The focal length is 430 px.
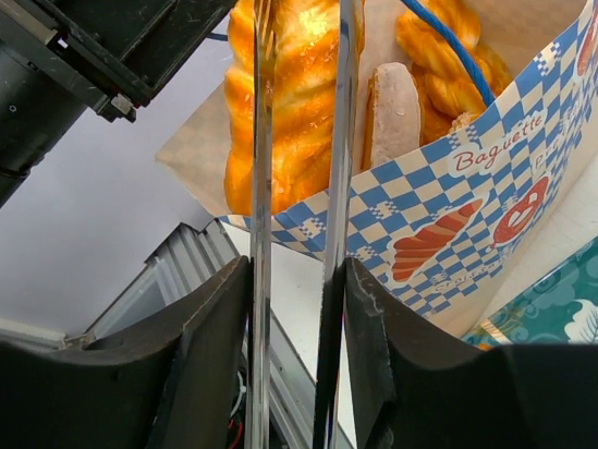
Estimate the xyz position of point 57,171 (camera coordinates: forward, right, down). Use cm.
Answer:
(57.2, -32.0, -7.0)

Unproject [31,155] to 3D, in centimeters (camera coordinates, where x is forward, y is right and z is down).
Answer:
(23.7, -14.7, -3.8)

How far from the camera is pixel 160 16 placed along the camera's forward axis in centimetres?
23.5

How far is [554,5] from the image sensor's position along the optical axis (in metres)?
0.32

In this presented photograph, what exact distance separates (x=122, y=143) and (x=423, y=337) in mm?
594

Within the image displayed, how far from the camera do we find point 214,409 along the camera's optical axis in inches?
3.82

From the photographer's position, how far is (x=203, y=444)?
88 millimetres

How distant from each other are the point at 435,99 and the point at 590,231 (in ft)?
0.60

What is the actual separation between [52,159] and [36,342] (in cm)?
32.0

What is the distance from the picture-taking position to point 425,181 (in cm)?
19.8

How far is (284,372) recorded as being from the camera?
1.661ft

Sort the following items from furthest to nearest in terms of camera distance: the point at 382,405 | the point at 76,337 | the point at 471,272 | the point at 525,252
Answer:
1. the point at 76,337
2. the point at 525,252
3. the point at 471,272
4. the point at 382,405

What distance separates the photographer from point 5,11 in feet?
0.65

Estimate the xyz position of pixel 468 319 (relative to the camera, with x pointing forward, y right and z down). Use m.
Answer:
(0.351, 0.142, 0.080)

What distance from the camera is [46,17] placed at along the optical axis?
0.670 feet

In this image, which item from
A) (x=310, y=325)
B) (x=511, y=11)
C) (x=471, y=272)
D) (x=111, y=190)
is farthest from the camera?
(x=111, y=190)

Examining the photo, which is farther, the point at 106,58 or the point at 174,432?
the point at 106,58

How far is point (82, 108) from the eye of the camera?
0.794 feet

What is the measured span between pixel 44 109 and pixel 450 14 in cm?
33.7

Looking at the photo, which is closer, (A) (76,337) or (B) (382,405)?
(B) (382,405)

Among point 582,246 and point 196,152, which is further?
point 582,246

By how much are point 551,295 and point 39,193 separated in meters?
0.61

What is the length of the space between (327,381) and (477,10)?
383 millimetres
